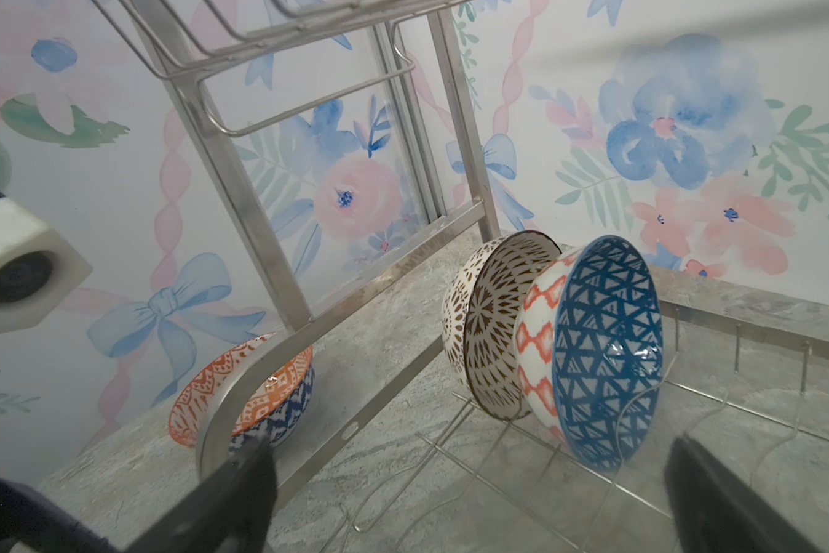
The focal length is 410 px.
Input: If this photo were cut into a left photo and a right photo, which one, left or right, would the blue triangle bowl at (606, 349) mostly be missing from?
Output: left
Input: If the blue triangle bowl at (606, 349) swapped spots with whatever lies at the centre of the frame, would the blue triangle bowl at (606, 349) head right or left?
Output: left
